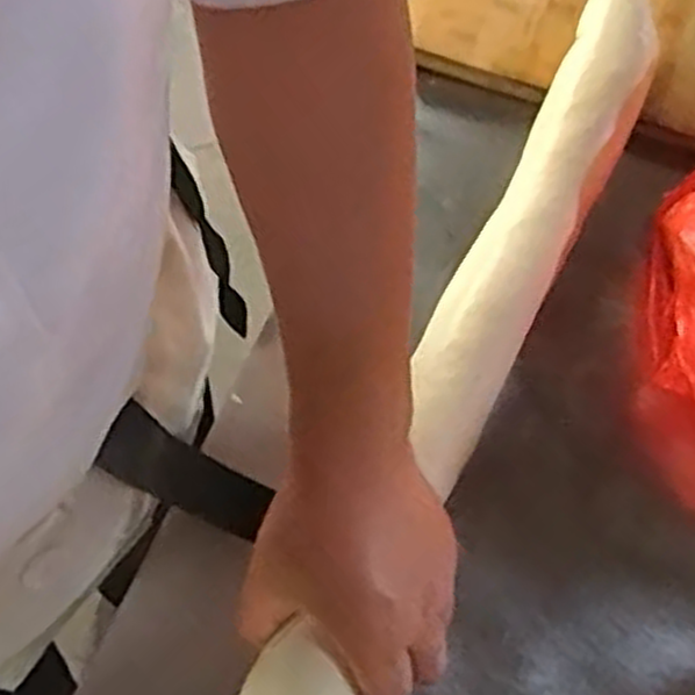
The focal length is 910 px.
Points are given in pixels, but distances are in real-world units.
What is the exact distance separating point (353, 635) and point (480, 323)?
203mm

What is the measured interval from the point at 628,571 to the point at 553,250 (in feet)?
0.658

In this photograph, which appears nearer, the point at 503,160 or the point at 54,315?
the point at 54,315

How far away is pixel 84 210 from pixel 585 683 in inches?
15.15

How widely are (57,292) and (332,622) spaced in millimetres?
216

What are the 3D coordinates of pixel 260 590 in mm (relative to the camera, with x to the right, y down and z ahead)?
(-40, 116, 445)

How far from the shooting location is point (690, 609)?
1.714 ft

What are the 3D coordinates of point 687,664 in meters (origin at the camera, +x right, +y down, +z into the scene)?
(0.195, 0.181, 0.507)

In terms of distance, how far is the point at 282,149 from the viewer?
14.89 inches

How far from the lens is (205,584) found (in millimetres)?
524

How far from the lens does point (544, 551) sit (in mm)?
522

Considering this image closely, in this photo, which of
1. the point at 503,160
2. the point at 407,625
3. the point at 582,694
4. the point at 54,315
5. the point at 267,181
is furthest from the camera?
the point at 503,160

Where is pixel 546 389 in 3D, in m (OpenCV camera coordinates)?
(0.124, 0.026, 0.554)

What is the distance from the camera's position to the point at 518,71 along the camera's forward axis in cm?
63.7

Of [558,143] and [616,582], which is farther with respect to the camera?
[558,143]

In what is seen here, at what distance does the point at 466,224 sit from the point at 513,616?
270mm

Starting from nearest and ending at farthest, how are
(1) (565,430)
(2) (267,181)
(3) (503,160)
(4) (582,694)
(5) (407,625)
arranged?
(2) (267,181), (5) (407,625), (4) (582,694), (1) (565,430), (3) (503,160)

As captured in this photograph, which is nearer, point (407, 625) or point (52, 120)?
point (52, 120)

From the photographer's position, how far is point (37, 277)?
270 millimetres

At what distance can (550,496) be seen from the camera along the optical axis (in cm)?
53.5

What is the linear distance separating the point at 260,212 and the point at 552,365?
0.795 ft

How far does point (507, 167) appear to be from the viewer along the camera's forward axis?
628mm

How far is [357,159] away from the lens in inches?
14.66
